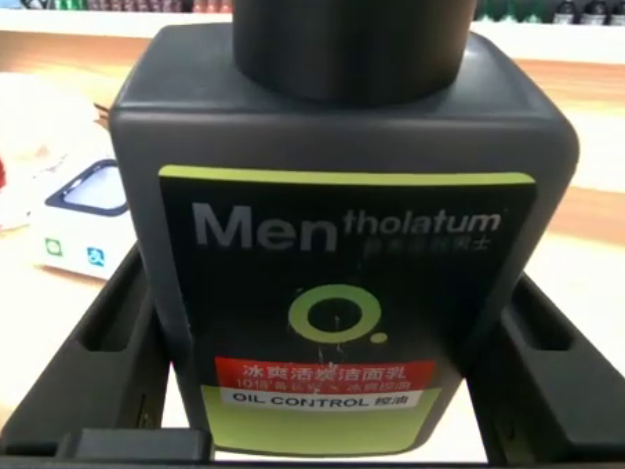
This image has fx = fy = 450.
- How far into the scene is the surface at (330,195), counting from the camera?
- 6.5 cm
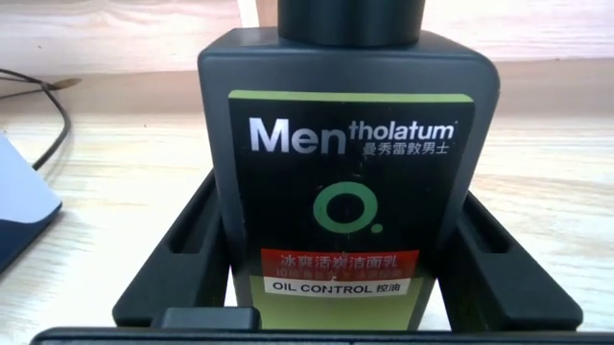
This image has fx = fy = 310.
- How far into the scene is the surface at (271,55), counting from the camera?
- 6.2 cm
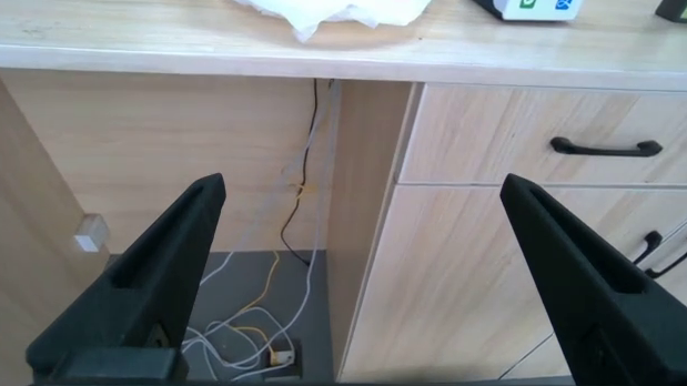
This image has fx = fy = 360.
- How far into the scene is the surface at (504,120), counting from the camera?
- 37.1 cm
